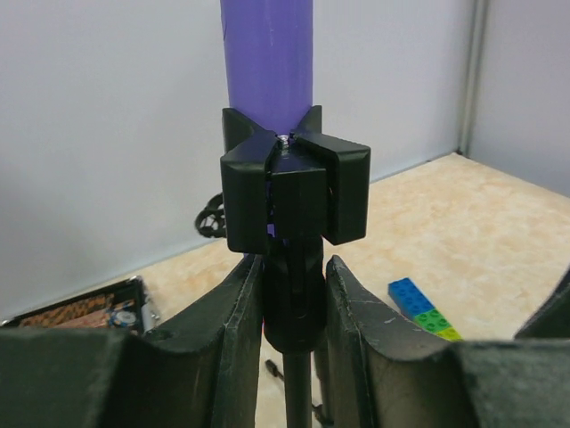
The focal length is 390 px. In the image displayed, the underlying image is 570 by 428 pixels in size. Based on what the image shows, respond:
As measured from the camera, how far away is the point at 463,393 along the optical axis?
0.105 feet

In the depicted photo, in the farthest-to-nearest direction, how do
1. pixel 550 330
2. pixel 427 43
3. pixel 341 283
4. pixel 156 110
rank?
pixel 427 43, pixel 156 110, pixel 550 330, pixel 341 283

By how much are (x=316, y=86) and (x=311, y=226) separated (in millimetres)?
685

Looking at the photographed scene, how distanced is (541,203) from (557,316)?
1.787 feet

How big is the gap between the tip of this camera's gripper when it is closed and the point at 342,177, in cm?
6.1

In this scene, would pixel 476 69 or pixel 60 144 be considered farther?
pixel 476 69

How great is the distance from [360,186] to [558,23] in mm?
844

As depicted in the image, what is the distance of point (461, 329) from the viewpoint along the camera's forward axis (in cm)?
49.9

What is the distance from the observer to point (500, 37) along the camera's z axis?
0.802m

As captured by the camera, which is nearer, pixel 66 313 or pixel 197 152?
pixel 66 313

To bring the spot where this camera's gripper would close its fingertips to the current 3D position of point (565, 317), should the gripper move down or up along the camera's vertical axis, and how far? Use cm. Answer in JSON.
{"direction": "down", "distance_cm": 5.4}

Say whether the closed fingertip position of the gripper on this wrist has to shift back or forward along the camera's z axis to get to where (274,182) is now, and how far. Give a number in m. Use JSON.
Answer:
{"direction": "back", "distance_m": 0.051}

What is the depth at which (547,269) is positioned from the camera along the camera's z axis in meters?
0.568

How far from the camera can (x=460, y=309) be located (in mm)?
526

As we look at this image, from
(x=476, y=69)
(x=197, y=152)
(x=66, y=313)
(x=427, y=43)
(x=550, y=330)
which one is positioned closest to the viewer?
(x=550, y=330)

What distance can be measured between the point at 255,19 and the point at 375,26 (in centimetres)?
71.4

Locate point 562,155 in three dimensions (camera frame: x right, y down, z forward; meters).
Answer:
(0.569, -0.120, 0.769)

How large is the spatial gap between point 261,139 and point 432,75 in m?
0.862

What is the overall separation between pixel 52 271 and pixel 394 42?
775mm

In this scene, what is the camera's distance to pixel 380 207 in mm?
774

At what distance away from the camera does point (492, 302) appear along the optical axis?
0.529 metres

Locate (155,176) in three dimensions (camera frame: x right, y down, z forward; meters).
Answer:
(-0.226, -0.065, 0.677)

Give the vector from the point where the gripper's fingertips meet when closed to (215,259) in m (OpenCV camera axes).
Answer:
(-0.127, 0.062, 0.549)

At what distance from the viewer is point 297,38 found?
119 millimetres

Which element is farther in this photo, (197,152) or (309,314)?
(197,152)

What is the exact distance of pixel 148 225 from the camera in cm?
71.0

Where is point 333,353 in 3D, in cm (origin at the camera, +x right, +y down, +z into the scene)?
(1.3, 3.8, 10.4)
